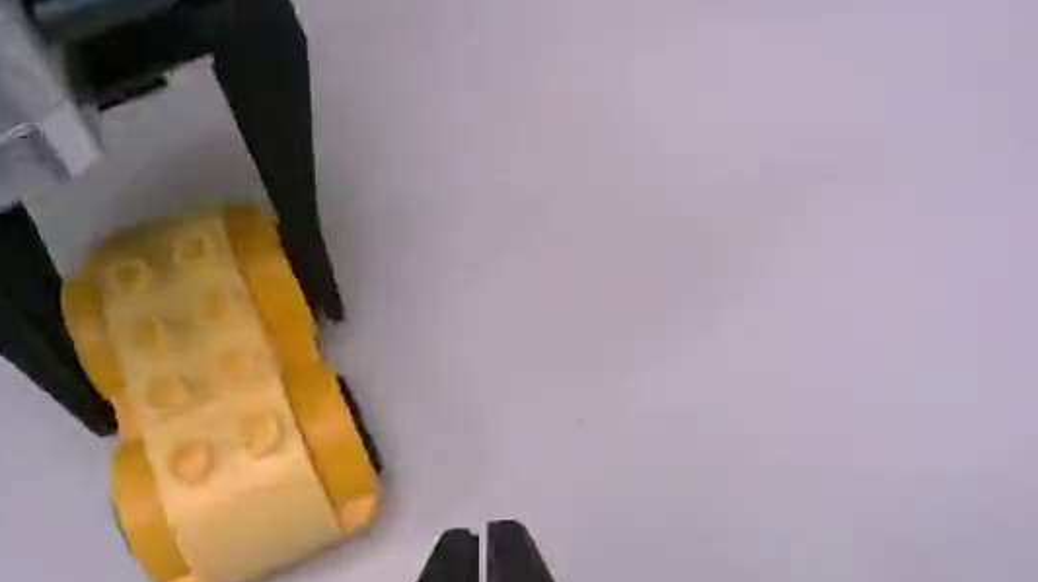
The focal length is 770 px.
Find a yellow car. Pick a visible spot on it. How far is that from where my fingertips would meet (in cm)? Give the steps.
Where the fingertips would meet: pixel (487, 567), depth: about 9.5 cm
Yellow car: pixel (207, 376), depth: about 17.3 cm
Forward = object depth - fingertip depth = 17.3 - 9.5 = 7.8 cm
Right of the fingertips: about -6.3 cm
Down from the fingertips: about -1.5 cm
Distance = sqrt(forward^2 + right^2 + down^2) = sqrt(7.8^2 + (-6.3)^2 + (-1.5)^2) = 10.1 cm
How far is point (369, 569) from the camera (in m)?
0.191
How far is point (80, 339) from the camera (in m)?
0.177
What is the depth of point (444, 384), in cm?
21.2
